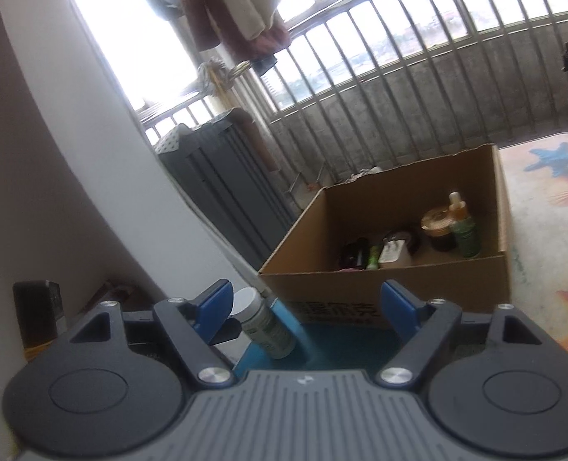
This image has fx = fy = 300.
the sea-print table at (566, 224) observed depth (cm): 30
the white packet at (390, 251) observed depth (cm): 43
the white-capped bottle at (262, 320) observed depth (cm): 43
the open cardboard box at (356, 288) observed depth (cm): 35
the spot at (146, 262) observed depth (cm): 102
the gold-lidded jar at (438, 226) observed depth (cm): 42
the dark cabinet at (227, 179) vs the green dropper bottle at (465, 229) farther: dark cabinet
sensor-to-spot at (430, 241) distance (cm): 45
